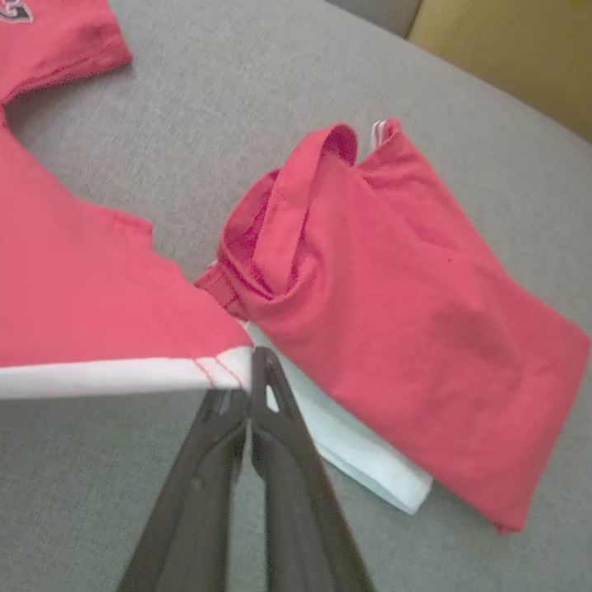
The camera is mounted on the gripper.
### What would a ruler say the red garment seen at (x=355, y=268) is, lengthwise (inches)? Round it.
Around 8 inches

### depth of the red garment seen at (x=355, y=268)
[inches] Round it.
Around 8 inches

